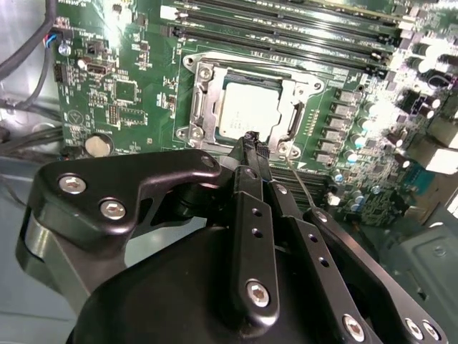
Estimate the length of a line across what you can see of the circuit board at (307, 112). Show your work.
Actual size: about 29.5 cm
Edge pixels: (62, 112), (450, 112)
Size in the image = 450 - 62 = 388 px
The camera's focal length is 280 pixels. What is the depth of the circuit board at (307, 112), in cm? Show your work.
Depth = focal length * actual size / size in the image = 280 * 29.5 / 388 = 21.3 cm
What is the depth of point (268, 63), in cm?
19.8
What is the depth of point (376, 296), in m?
0.09
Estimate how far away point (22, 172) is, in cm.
24.9
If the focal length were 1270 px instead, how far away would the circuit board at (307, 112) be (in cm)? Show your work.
Depth = focal length * actual size / size in the image = 1270 * 29.5 / 388 = 96.6 cm
